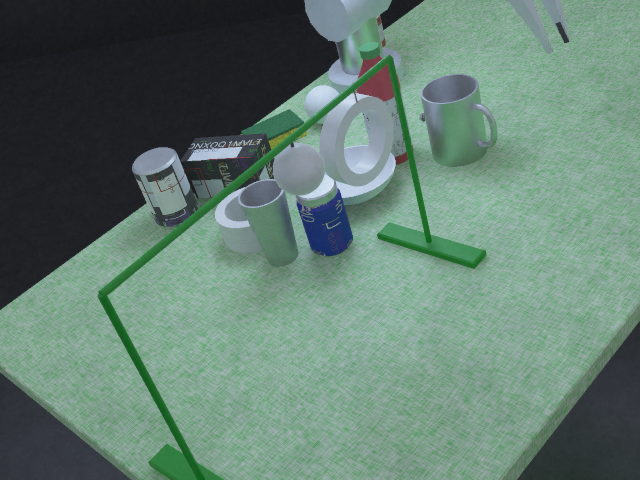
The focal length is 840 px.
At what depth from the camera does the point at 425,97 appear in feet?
4.219

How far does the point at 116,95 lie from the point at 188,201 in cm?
266.0

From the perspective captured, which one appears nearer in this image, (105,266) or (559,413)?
(559,413)

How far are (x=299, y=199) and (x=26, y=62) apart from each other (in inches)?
147.54

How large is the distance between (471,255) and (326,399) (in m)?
0.279

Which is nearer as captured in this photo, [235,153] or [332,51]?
[235,153]

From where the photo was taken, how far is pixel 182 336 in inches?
44.86

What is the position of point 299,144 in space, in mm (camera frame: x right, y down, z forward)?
(-22, -102, 902)

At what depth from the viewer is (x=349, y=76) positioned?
153.9 cm

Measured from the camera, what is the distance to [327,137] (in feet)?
3.144

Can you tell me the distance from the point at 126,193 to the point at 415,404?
7.709ft

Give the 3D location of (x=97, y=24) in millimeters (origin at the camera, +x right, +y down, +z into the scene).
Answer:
(-1130, -1095, 4289)

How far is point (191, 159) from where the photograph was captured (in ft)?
4.459

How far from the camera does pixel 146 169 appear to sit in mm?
1296

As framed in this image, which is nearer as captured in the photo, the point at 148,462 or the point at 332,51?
the point at 148,462

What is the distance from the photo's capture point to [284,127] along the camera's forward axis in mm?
1462

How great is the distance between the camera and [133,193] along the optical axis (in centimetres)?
310.8
